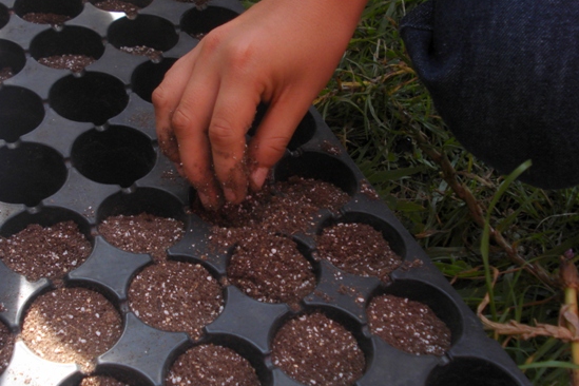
Q: gripper aperture needed for the clump of soil at pixel (71,326) in meters? No need to be exact.
A: ~0.04 m
